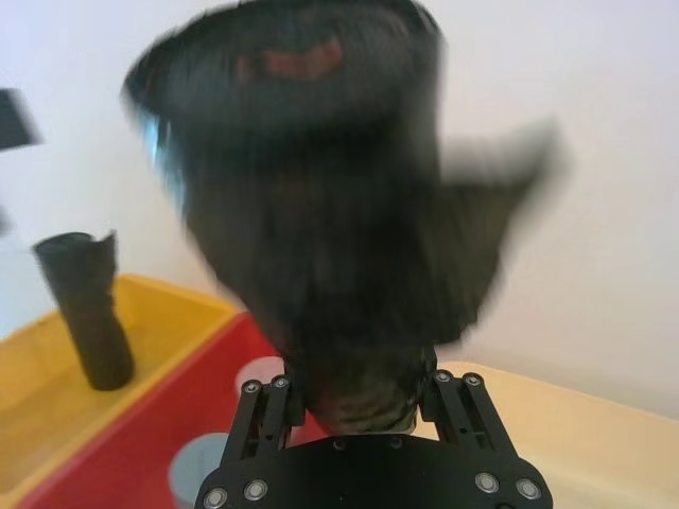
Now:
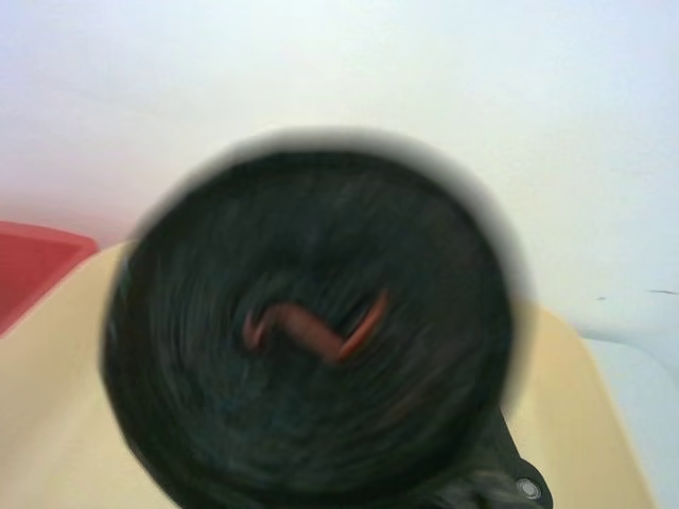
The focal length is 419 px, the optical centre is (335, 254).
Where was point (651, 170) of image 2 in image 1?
out of view
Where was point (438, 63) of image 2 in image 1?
out of view
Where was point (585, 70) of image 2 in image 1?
out of view
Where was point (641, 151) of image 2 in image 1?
out of view
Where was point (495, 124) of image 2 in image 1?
out of view
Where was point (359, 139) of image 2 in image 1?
out of view
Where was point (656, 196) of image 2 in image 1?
out of view
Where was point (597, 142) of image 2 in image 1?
out of view
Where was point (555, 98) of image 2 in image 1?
out of view
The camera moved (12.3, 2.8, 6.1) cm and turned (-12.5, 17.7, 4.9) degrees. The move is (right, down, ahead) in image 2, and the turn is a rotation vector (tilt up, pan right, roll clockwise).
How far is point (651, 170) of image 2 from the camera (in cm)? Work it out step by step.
Same point in image 1: out of view, so can't triangulate
Estimated depth ≈ 22.6 cm
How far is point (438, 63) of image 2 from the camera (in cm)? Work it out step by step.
Same point in image 1: out of view, so can't triangulate
Estimated depth ≈ 22.6 cm
